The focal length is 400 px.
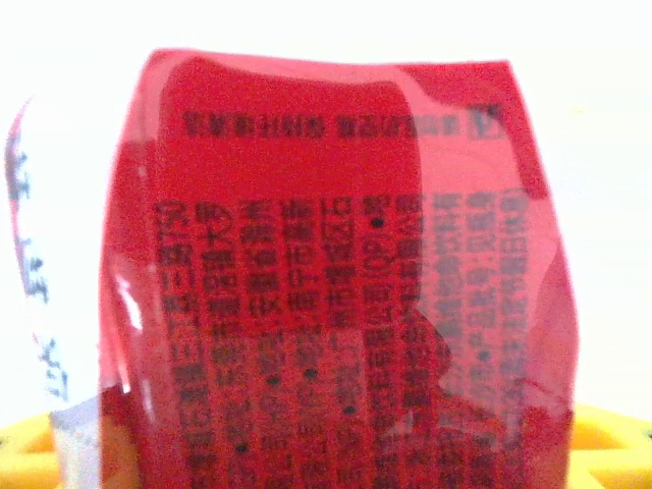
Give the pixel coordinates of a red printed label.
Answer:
[336, 276]

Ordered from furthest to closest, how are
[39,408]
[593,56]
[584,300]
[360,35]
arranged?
[593,56] > [584,300] > [360,35] > [39,408]

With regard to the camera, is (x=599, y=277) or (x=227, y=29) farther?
(x=599, y=277)

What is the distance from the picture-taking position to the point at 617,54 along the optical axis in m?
0.263

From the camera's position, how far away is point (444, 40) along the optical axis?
227 mm

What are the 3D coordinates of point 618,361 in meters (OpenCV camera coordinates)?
(0.178, 0.069, 0.236)

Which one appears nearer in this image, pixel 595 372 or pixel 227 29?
pixel 227 29

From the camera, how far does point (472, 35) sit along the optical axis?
0.233 metres

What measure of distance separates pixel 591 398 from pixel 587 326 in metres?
0.042

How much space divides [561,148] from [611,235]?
0.063m

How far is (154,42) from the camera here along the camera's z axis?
0.183m

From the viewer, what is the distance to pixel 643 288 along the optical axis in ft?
0.812

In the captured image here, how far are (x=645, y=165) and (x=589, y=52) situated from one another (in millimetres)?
82

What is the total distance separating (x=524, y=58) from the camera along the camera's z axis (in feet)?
0.793

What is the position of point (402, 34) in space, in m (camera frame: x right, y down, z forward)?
(0.046, -0.117, 0.220)

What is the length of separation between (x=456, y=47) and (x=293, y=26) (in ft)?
0.315

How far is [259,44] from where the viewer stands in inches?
7.74

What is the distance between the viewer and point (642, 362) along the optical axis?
24.1cm
